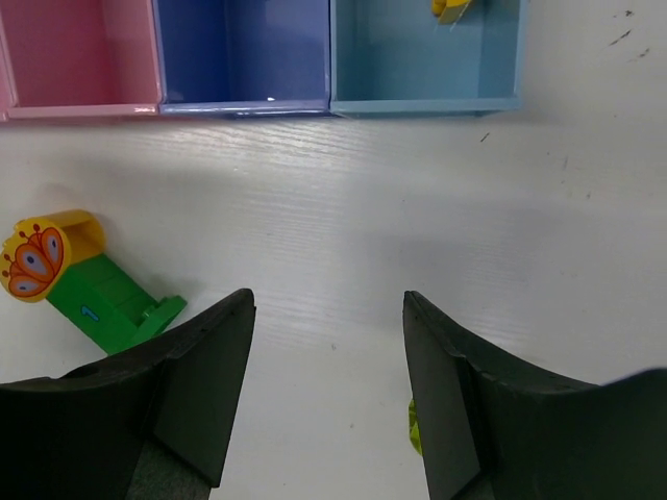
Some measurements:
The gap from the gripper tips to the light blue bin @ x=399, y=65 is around 144 mm.
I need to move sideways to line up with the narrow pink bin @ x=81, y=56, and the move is 138 mm left.
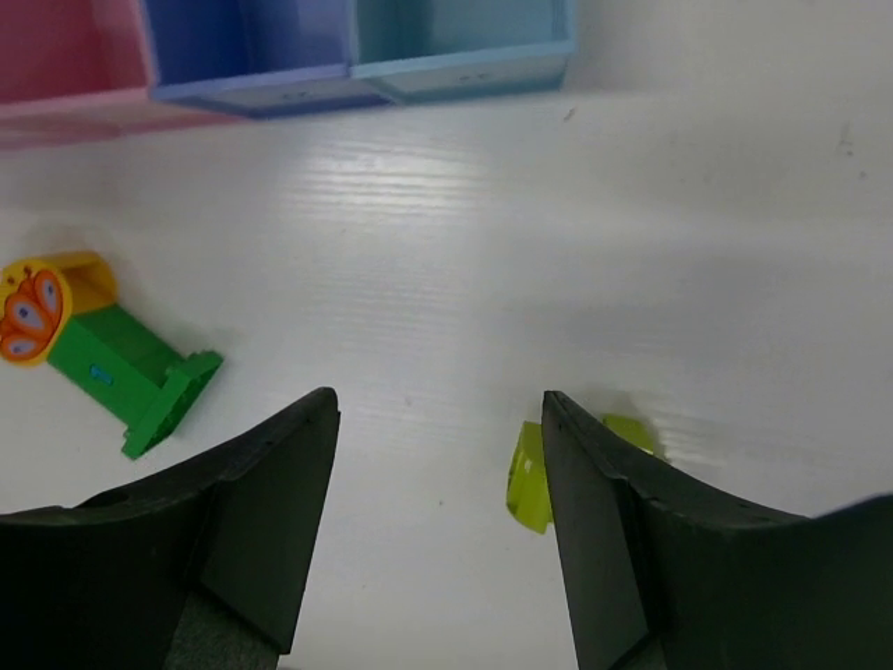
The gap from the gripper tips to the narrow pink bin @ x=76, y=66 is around 240 mm.
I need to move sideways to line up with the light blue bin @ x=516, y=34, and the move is 30 mm right.
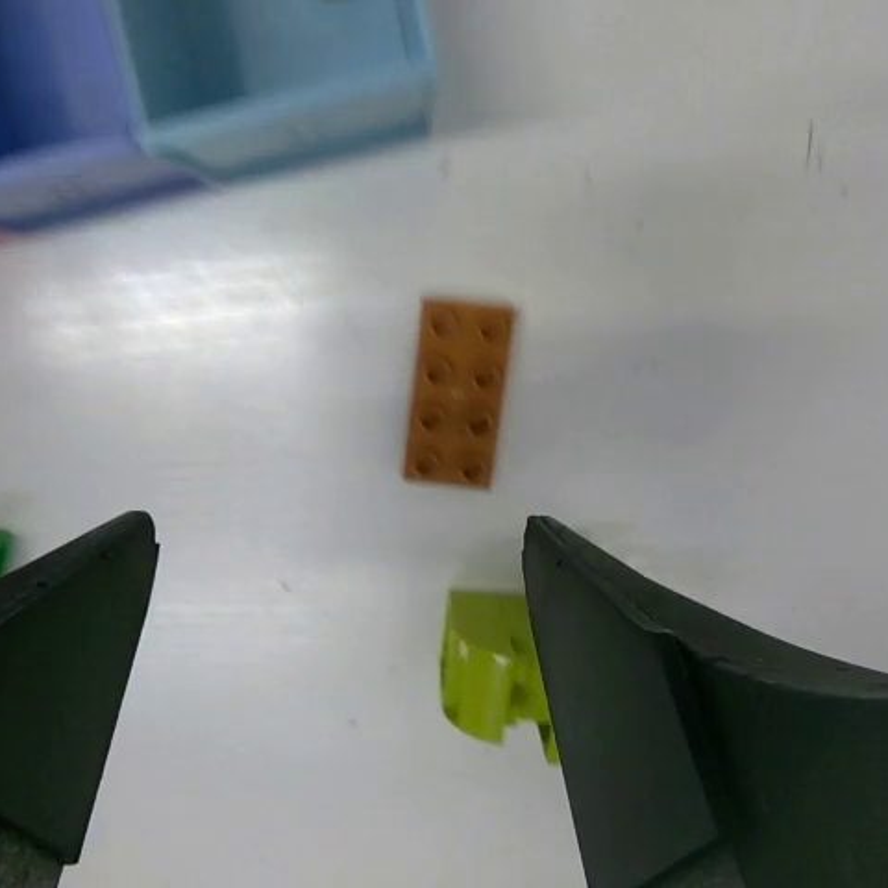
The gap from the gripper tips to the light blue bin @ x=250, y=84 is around 164 mm.
